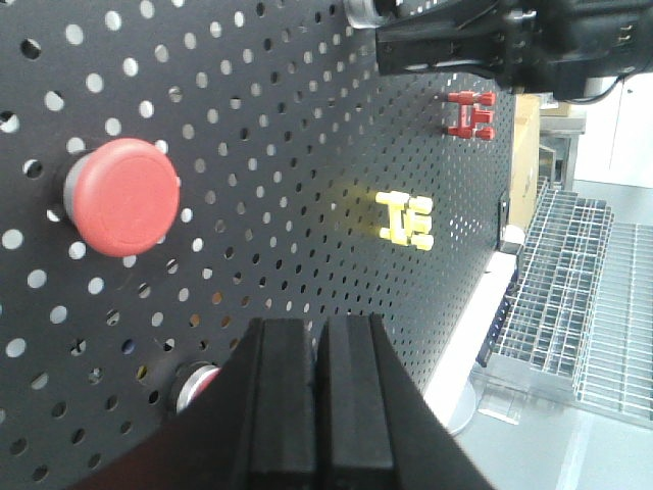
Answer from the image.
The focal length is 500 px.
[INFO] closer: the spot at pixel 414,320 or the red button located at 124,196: The red button located at 124,196.
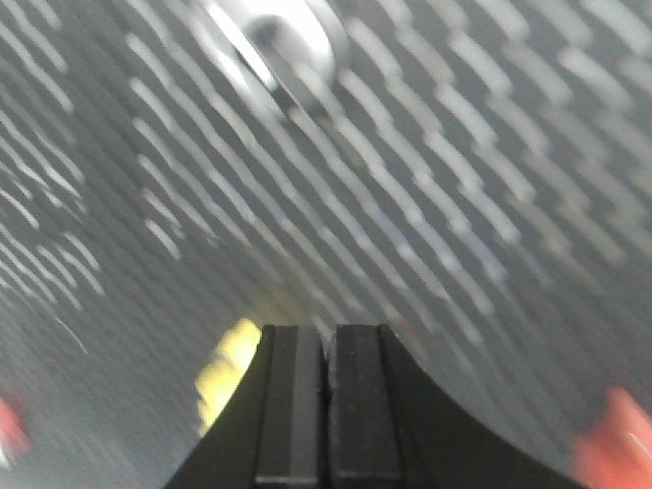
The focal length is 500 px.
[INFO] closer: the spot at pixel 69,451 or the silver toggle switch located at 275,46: The silver toggle switch located at 275,46.
